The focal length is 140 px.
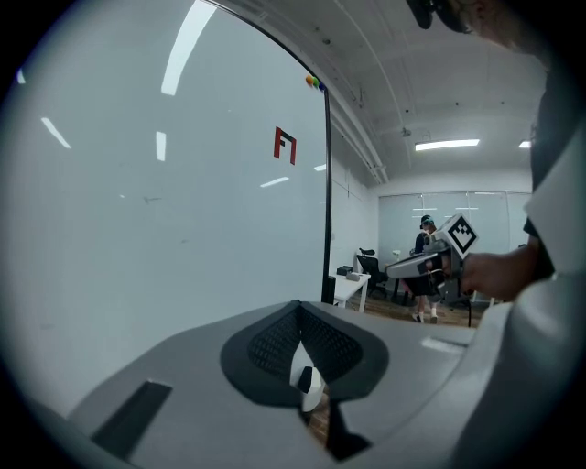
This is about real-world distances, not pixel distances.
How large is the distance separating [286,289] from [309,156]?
252mm

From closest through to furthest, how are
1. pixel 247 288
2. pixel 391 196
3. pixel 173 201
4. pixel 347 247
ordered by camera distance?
pixel 173 201 < pixel 247 288 < pixel 347 247 < pixel 391 196

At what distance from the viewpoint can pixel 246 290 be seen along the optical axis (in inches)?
6.51

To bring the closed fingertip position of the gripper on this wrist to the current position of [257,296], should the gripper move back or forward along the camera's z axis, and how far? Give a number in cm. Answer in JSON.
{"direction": "forward", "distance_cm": 6.8}

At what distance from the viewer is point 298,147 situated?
226 mm

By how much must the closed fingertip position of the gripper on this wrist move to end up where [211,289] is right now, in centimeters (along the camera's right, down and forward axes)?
(-9.9, 0.9, 2.3)

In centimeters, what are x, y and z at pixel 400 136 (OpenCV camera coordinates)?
(207.1, -190.3, 198.1)

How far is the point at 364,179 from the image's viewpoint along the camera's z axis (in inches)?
114.77

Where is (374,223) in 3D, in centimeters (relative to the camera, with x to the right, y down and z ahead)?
(181.9, -22.3, 288.5)

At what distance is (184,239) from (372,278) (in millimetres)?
2964

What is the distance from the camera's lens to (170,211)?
0.337 feet

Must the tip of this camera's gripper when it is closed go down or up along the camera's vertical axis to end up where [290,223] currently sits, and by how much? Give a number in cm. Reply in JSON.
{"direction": "up", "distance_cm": 6.9}

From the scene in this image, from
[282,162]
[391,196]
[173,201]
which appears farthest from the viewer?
[391,196]

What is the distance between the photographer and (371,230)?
2.911 metres

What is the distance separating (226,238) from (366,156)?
2683 millimetres

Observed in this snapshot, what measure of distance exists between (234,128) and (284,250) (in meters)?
0.183

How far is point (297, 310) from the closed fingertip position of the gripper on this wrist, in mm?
15

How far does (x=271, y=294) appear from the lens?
0.640ft

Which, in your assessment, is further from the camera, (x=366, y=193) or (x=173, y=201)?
(x=366, y=193)

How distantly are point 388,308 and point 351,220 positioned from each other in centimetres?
168.5

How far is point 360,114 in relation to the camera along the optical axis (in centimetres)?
165.9

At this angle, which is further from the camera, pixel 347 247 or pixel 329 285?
pixel 347 247

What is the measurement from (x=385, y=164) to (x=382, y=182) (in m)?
0.482

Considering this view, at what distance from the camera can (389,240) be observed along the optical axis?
2684 millimetres

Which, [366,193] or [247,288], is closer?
[247,288]

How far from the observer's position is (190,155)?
110mm

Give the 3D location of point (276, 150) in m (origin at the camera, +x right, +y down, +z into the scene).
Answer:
(-0.029, -0.127, 0.191)
